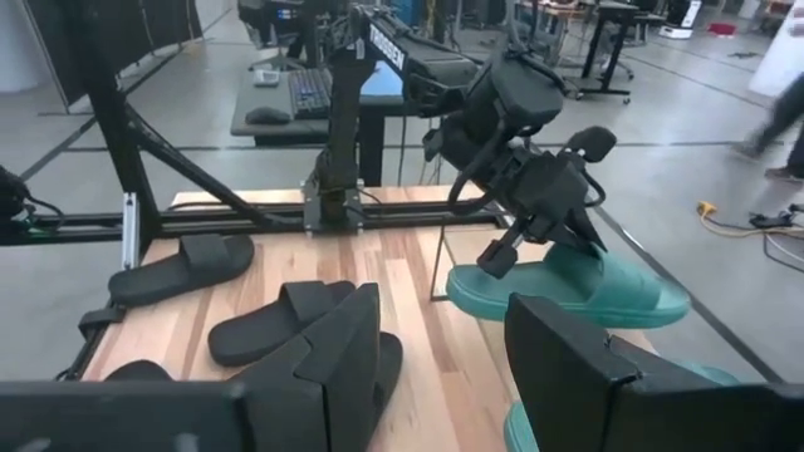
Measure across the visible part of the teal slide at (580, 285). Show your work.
Physical size ≈ 26.5 cm
Endpoints: (449, 277), (684, 292)
Size in pixels = sqrt((684 - 449)^2 + (292 - 277)^2) = 235 px
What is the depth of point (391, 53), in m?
0.49
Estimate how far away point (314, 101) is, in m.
1.25
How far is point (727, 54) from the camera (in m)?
6.18
